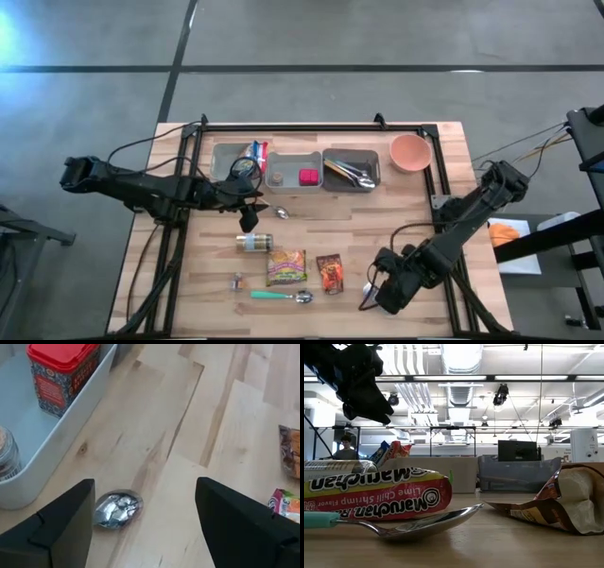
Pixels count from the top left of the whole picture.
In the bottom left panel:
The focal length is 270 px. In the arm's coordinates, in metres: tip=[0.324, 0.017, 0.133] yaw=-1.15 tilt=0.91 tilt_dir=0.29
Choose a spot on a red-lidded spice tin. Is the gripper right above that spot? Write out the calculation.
Red-lidded spice tin: pixel (60, 363)
Spot straight below the gripper: (107, 552)
Gap right in the image ~ -0.052 m
Gap up in the image ~ 0.133 m
Image right, in the arm's axes = (cos(yaw), sin(yaw)) = (cos(-1.15), sin(-1.15)) = (0.408, -0.913)
Image up, in the arm's axes = (-sin(yaw), cos(yaw)) = (0.913, 0.408)
Move = gap right * image right + gap up * image up = -0.052 * (0.408, -0.913) + 0.133 * (0.913, 0.408) = (0.100, 0.102) m
Goal = tip + move = (0.324, 0.017) + (0.100, 0.102) = (0.424, 0.119) m
Distance to move = sqrt(0.100**2 + 0.102**2) = 0.143 m
Lined up (within 0.02 m)? 0.143 >= 0.02, so no
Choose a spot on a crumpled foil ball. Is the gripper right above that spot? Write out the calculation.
Crumpled foil ball: pixel (118, 510)
Spot straight below the gripper: (107, 552)
Gap right in the image ~ 0.008 m
Gap up in the image ~ 0.036 m
Image right, in the arm's axes = (cos(yaw), sin(yaw)) = (cos(-1.15), sin(-1.15)) = (0.408, -0.913)
Image up, in the arm's axes = (-sin(yaw), cos(yaw)) = (0.913, 0.408)
Move = gap right * image right + gap up * image up = 0.008 * (0.408, -0.913) + 0.036 * (0.913, 0.408) = (0.036, 0.007) m
Goal = tip + move = (0.324, 0.017) + (0.036, 0.007) = (0.360, 0.024) m
Distance to move = sqrt(0.036**2 + 0.007**2) = 0.037 m
Lined up (within 0.02 m)? 0.037 >= 0.02, so no
